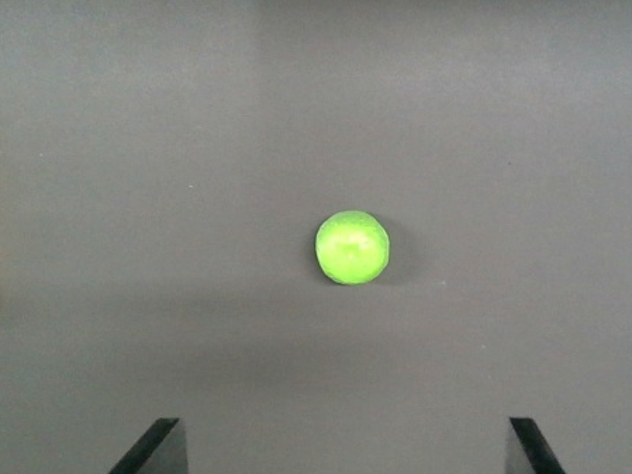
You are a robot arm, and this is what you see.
distance the point at (449,21) and the apple near (352,249)
Roughly is fine. roughly 0.25 meters
Tell me how far into the scene the apple near (352,249) sits, measured from the camera. Roughly is fine. roughly 0.51 meters
How far is the point at (390,265) from the point at (473,301)? Roughly is fine. roughly 0.10 meters
What is the distance between the camera and the point at (16,51)? Roughly is fine. roughly 0.60 meters
Straight-line distance, the point at (570,408) to the point at (16,51)? Roughly is fine. roughly 0.72 meters
what is distance of the point at (449,21) to the camera
Roughly is fine. roughly 0.54 meters
